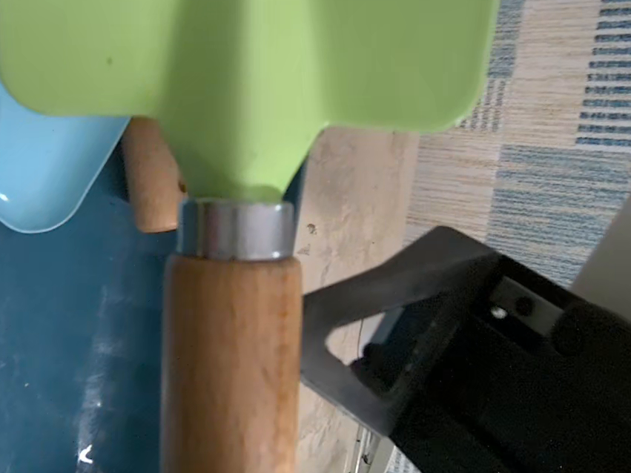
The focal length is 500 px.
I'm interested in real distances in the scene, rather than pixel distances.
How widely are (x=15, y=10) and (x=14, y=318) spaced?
123mm

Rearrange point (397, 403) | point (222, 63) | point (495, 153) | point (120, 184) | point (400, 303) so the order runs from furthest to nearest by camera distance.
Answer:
point (495, 153) → point (120, 184) → point (397, 403) → point (400, 303) → point (222, 63)

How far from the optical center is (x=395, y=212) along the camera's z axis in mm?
663

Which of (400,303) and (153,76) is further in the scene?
(400,303)

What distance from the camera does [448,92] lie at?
0.08 metres

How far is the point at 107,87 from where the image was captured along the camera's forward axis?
71mm

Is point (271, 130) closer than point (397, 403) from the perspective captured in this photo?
Yes

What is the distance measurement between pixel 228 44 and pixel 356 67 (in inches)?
0.77

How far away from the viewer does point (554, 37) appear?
70.1 centimetres

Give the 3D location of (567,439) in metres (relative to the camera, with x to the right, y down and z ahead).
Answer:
(0.066, 0.051, 0.147)

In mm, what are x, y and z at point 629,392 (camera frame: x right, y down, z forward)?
(77, 37, 142)

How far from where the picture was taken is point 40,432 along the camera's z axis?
17.3 cm

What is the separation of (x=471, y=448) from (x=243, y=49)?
0.439ft

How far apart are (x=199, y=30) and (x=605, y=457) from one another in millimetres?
141

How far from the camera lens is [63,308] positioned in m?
0.17

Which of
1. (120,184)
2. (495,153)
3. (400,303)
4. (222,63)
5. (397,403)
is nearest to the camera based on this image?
(222,63)

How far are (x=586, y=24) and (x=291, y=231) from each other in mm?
735

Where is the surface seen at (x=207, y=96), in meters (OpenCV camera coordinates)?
(-0.016, -0.019, 0.072)

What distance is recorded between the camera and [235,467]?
72 mm

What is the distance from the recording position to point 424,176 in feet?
2.46

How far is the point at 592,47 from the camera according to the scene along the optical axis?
27.04 inches

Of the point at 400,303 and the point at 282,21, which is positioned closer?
the point at 282,21
